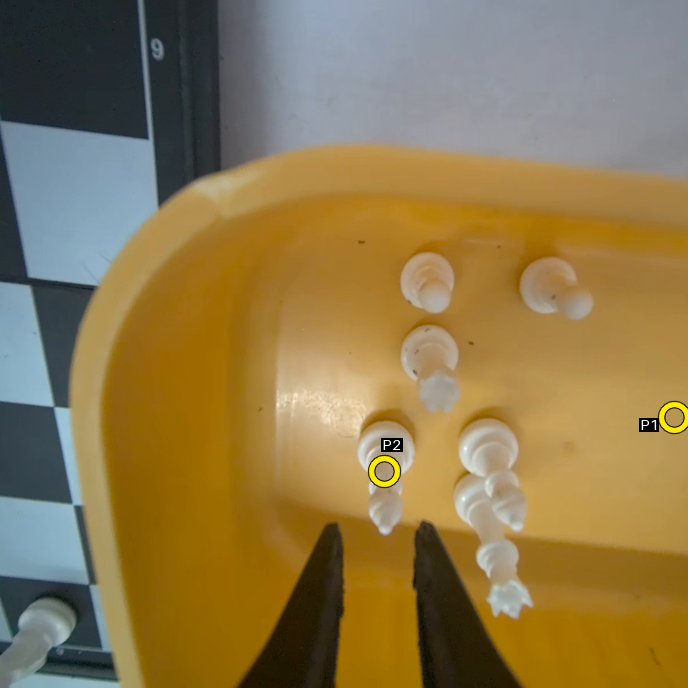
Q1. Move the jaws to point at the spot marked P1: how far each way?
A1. 4.1 inches to the right / 0.1 inches up

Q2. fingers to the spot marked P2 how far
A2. 1.2 inches

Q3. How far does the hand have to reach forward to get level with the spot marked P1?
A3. 1.6 inches

